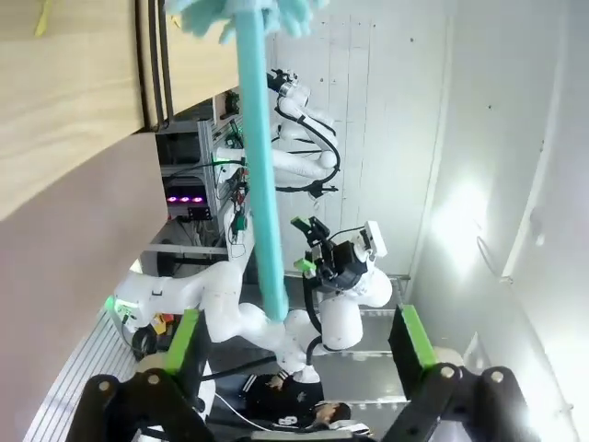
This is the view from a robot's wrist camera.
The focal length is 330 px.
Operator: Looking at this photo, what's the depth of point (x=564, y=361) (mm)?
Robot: About 1208 mm
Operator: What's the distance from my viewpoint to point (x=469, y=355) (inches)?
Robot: About 89.7 in
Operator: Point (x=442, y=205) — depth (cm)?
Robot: About 310.6 cm
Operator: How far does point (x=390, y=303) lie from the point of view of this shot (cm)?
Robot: About 382.3 cm
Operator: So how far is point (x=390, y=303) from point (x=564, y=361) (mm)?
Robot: About 2636 mm
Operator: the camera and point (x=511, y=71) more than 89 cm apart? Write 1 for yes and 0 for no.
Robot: 1
